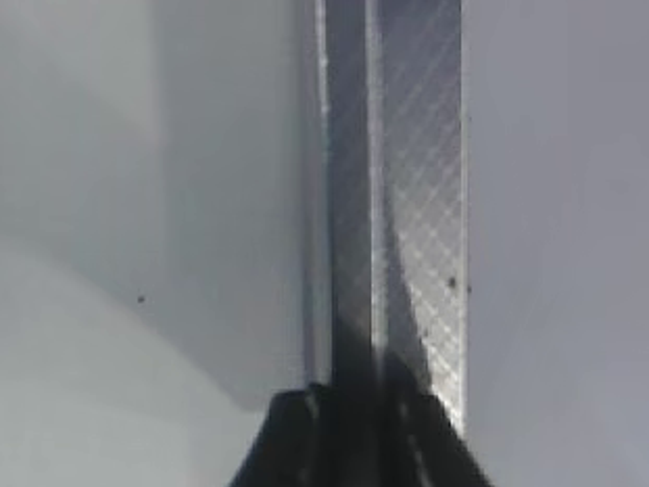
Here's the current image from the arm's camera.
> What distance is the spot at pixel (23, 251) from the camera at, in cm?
12.3 cm
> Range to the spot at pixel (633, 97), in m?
0.124 m
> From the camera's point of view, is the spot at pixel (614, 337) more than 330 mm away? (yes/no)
no
